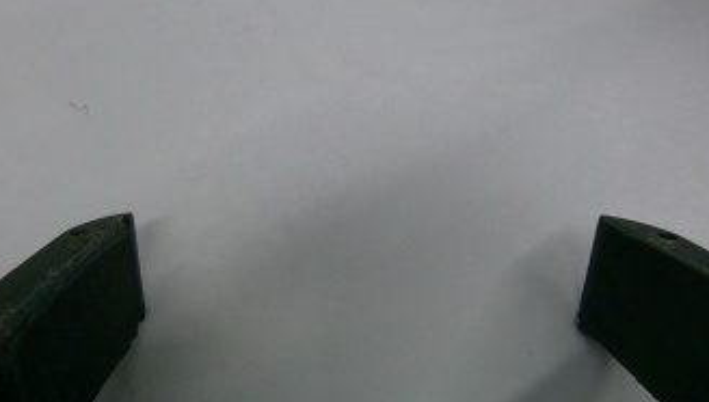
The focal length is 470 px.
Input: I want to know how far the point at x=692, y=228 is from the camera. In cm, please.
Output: 11.6 cm, roughly.
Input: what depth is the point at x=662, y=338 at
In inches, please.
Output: 2.9 in or so.
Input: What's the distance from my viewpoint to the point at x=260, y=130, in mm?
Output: Around 123 mm.
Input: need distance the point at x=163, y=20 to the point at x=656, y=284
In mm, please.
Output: roughly 139 mm
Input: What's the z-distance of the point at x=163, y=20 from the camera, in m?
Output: The point at x=163, y=20 sits about 0.138 m away.
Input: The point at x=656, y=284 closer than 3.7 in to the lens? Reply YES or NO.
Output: YES
